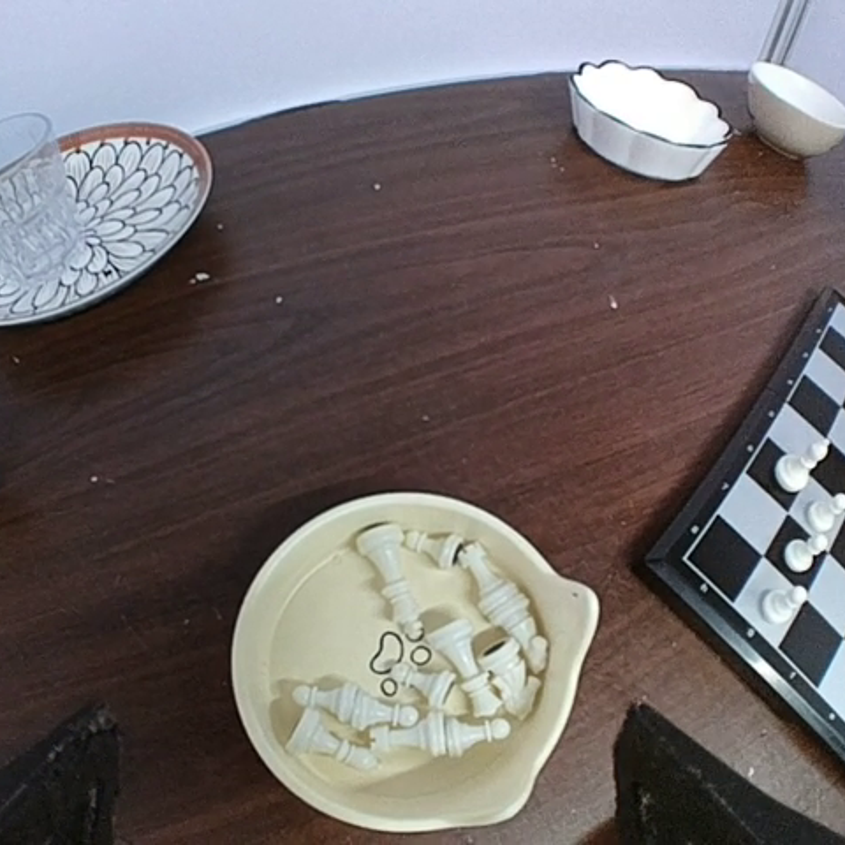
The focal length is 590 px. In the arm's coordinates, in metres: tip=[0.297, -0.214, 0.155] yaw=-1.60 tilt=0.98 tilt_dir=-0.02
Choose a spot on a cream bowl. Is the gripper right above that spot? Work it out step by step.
Cream bowl: pixel (314, 620)
Spot straight below the gripper: (370, 758)
Offset right in the image ≈ -0.024 m
Offset up in the image ≈ 0.056 m
Image right, in the arm's axes = (cos(yaw), sin(yaw)) = (cos(-1.60), sin(-1.60)) = (-0.029, -1.000)
Image up, in the arm's axes = (-sin(yaw), cos(yaw)) = (1.000, -0.029)
Move = offset right * image right + offset up * image up = -0.024 * (-0.029, -1.000) + 0.056 * (1.000, -0.029) = (0.057, 0.022) m
Goal = tip + move = (0.297, -0.214) + (0.057, 0.022) = (0.354, -0.192) m
Distance to move = sqrt(0.057^2 + 0.022^2) = 0.061 m
Lined up (within 0.02 m)? 0.061 >= 0.02, so no
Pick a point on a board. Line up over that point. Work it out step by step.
Board: pixel (833, 661)
Spot straight below the gripper: (370, 758)
Offset right in the image ≈ 0.218 m
Offset up in the image ≈ 0.017 m
Image right, in the arm's axes = (cos(yaw), sin(yaw)) = (cos(-1.60), sin(-1.60)) = (-0.029, -1.000)
Image up, in the arm's axes = (-sin(yaw), cos(yaw)) = (1.000, -0.029)
Move = offset right * image right + offset up * image up = 0.218 * (-0.029, -1.000) + 0.017 * (1.000, -0.029) = (0.011, -0.218) m
Goal = tip + move = (0.297, -0.214) + (0.011, -0.218) = (0.308, -0.432) m
Distance to move = sqrt(0.011^2 + (-0.218)^2) = 0.218 m
Lined up to begin with (within 0.02 m)? 0.218 >= 0.02, so no
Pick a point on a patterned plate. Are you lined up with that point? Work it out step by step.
Patterned plate: pixel (141, 176)
Spot straight below the gripper: (370, 758)
Offset right in the image ≈ -0.169 m
Offset up in the image ≈ 0.361 m
Image right, in the arm's axes = (cos(yaw), sin(yaw)) = (cos(-1.60), sin(-1.60)) = (-0.029, -1.000)
Image up, in the arm's axes = (-sin(yaw), cos(yaw)) = (1.000, -0.029)
Move = offset right * image right + offset up * image up = -0.169 * (-0.029, -1.000) + 0.361 * (1.000, -0.029) = (0.366, 0.159) m
Goal = tip + move = (0.297, -0.214) + (0.366, 0.159) = (0.663, -0.055) m
Distance to move = sqrt(0.366^2 + 0.159^2) = 0.399 m
Lined up (within 0.02 m)? 0.399 >= 0.02, so no
